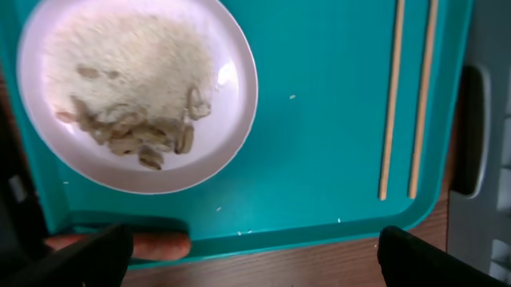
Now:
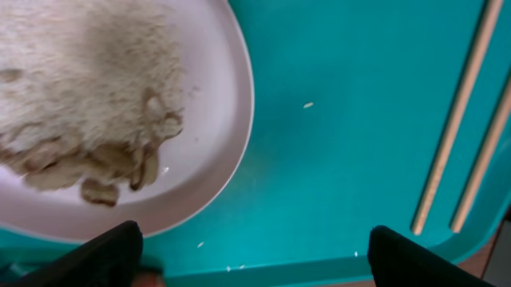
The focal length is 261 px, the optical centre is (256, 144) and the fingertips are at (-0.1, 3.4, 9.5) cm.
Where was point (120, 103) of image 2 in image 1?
[173, 93]
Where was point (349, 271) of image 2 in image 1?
[334, 234]
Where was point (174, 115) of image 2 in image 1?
[206, 103]
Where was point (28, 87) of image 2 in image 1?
[121, 82]
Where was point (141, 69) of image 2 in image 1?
[189, 72]
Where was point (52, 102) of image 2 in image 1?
[133, 91]
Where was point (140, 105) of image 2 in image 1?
[185, 95]
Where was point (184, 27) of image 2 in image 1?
[216, 47]
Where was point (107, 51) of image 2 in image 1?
[169, 61]
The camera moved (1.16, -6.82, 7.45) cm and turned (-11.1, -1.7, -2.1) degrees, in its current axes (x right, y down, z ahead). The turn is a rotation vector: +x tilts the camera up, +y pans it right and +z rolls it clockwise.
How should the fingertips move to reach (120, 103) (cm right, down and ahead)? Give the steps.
In image 1: (173, 93)
Lens distortion: small
Corrected for the turn = (173, 93) rotated by (11.1, 1.7, 2.1) degrees = (180, 35)
Parallax in y = 35 − 103 = -68 px
Pixels from centre = 35 − 144 = -109 px
Depth = (focal length × move down − pixels from centre × move ahead) ÷ parallax = (261 × (-6.82) − (-109) × 7.45) ÷ (-68) = (-1780.02 − (-812.05)) ÷ (-68) = -967.97 ÷ (-68) = 14.2 cm
Right of the camera = (x − centre x) × depth ÷ focal length = (120 − 256) × 14.2 ÷ 261 = -7.4 cm
Down from the camera = (y − centre y) × depth ÷ focal length = (103 − 144) × 14.2 ÷ 261 = -2.2 cm
From the fingertips = (right, down, depth) − fingertips = (-7.4, -2.2, 14.2) − (-0.1, 3.4, 9.5) = (-7.3, -5.6, 4.7) cm
Between the fingers? no
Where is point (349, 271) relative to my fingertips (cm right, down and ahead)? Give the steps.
In image 1: (334, 234)
Lens distortion: small
Corrected for the turn = (334, 234) rotated by (11.1, 1.7, 2.1) degrees = (336, 184)
Parallax in y = 184 − 271 = -87 px
Pixels from centre = 184 − 144 = 40 px
Depth = (focal length × move down − pixels from centre × move ahead) ÷ parallax = (261 × (-6.82) − 40 × 7.45) ÷ (-87) = (-1780.02 − 298) ÷ (-87) = -2078.02 ÷ (-87) = 23.9 cm
Right of the camera ≈ 8.6 cm
Down from the camera ≈ 11.8 cm
From the fingertips = (right, down, depth) − fingertips = (8.6, 11.8, 23.9) − (-0.1, 3.4, 9.5) = (8.7, 8.4, 14.4) cm
Between the fingers? no
